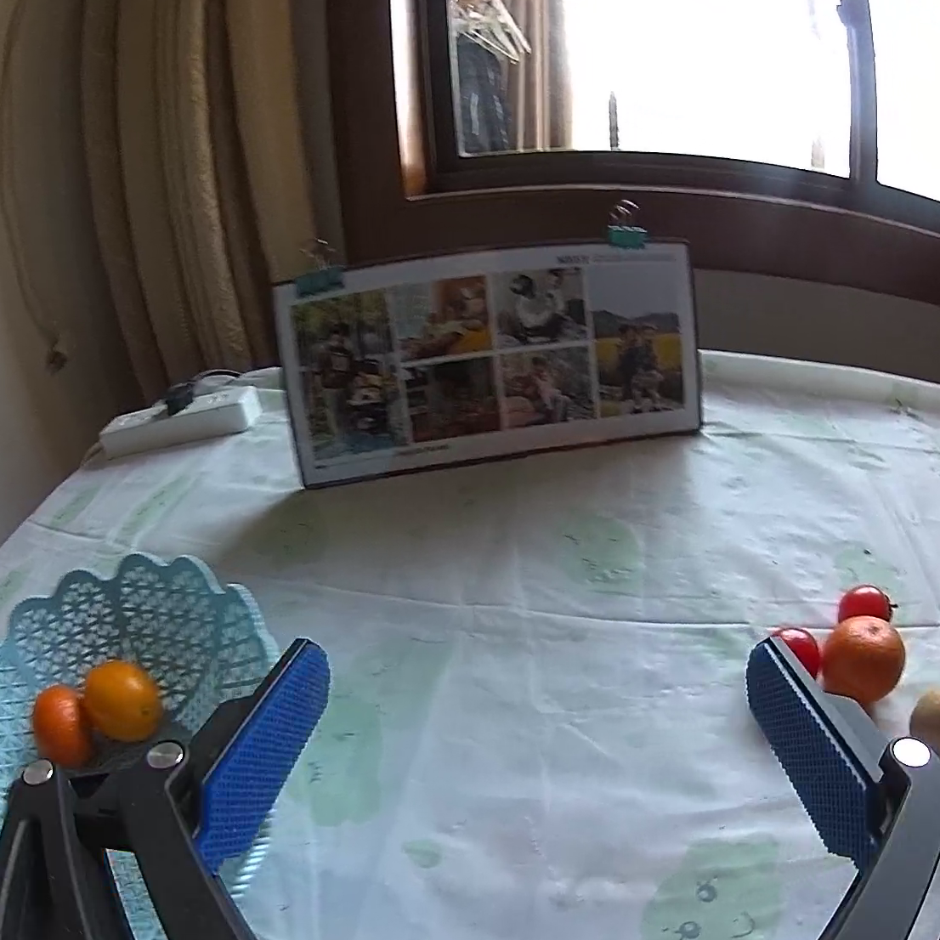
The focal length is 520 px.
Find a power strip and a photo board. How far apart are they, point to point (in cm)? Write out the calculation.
Power strip: pixel (187, 418), depth ~ 41.0 cm
Photo board: pixel (493, 359), depth ~ 33.9 cm
Difference in the image plane ~ 29.9 cm
Depth difference = 41.0 - 33.9 = 7.1 cm
Total distance = sqrt(difference in the image plane**2 + depth difference**2) = sqrt(29.9**2 + 7.1**2) = 30.7 cm
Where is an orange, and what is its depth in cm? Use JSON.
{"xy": [864, 660], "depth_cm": 17.3}
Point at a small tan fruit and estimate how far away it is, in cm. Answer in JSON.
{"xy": [937, 713], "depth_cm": 15.1}
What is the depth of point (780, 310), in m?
0.654
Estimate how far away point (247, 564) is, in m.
0.278
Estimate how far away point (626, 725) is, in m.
0.191
